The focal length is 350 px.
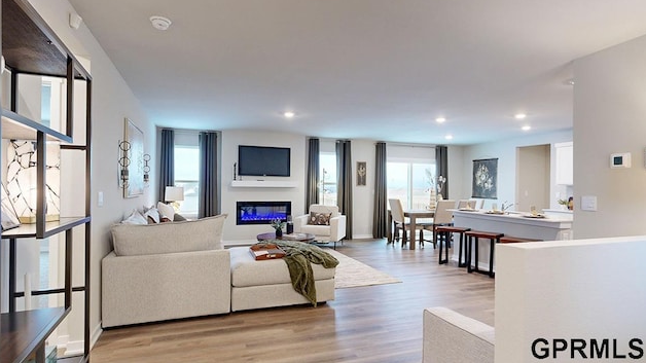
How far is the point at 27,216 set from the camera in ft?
5.19

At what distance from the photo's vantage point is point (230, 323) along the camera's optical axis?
10.6 ft

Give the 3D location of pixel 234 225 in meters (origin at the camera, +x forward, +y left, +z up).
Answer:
(7.45, 1.92, -0.95)

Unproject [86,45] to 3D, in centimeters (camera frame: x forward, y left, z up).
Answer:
(255, 175, 100)

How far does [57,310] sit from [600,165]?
3744mm

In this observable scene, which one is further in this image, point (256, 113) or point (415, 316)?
point (256, 113)

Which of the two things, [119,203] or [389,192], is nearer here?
[119,203]

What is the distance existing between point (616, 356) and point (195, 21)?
113 inches

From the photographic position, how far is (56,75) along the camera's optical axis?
181cm

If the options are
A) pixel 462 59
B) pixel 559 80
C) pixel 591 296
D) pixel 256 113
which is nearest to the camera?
pixel 591 296

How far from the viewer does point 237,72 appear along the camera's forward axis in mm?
3478

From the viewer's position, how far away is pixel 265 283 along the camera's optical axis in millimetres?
3555

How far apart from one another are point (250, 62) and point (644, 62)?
10.2 feet

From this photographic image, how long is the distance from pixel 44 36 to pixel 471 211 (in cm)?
571

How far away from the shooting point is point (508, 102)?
460 centimetres

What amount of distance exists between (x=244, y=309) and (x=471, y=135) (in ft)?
20.3

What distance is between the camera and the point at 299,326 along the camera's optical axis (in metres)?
3.16

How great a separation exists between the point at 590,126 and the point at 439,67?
1.35 m

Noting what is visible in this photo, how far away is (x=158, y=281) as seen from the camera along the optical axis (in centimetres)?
317

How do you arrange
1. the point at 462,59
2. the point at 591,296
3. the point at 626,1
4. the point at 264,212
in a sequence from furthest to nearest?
1. the point at 264,212
2. the point at 462,59
3. the point at 626,1
4. the point at 591,296

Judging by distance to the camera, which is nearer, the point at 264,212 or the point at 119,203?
the point at 119,203

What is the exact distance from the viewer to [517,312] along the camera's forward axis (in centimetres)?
112

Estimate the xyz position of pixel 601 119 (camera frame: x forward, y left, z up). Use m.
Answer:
(2.80, -2.26, 0.50)
